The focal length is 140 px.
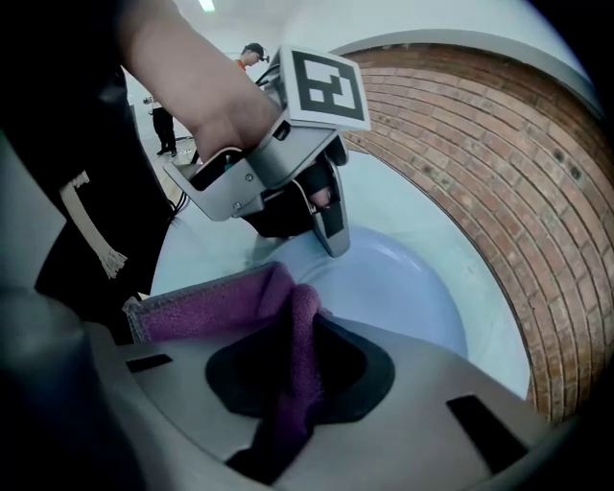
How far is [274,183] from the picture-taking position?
8.2cm

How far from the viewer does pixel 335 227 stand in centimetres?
12.5

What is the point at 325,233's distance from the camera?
0.126 m

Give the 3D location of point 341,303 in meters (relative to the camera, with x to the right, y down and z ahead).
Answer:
(0.037, 0.062, 0.139)

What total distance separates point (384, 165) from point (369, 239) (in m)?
0.634

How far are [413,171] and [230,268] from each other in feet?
2.550

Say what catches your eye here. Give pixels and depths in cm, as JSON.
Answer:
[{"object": "cloth", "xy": [235, 308], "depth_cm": 10.2}, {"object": "plate", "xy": [403, 289], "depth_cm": 15.8}]

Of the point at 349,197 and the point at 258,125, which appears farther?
the point at 349,197

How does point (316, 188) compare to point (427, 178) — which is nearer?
point (316, 188)

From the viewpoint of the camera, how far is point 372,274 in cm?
16.5

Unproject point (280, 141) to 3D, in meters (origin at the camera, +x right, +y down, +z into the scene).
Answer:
(-0.013, -0.055, 0.068)

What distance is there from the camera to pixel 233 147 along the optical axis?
77mm

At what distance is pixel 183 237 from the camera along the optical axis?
0.157 metres

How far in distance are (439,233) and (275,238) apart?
41.0cm

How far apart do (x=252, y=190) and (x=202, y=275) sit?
111 mm

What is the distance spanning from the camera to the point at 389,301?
0.147 metres

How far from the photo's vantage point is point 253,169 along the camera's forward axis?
0.080 meters

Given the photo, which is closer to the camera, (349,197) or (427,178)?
(349,197)
